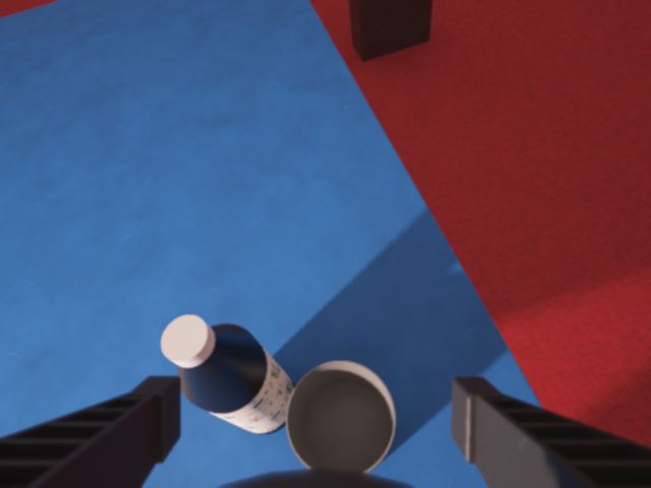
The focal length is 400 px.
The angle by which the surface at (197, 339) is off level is 0 deg.
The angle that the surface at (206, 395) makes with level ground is 64 deg.
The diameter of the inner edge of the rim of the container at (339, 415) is 9 cm.
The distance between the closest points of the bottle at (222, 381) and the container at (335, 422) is 1 cm.
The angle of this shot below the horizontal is 57 deg.
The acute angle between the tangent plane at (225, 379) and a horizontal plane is 64 deg.
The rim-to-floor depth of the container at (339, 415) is 6 cm.
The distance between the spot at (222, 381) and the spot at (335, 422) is 17 cm.
